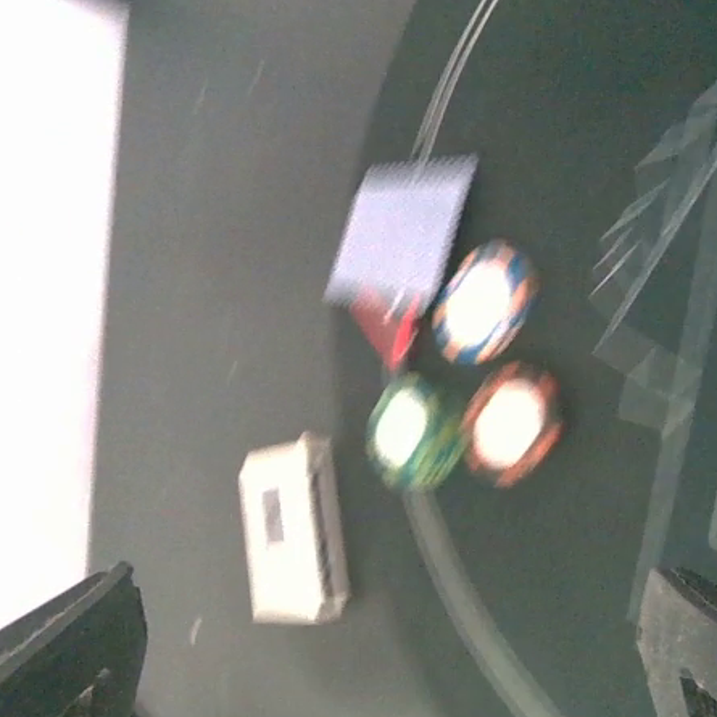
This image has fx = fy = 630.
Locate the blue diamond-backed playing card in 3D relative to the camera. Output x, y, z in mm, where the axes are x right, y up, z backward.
[16, 85, -308]
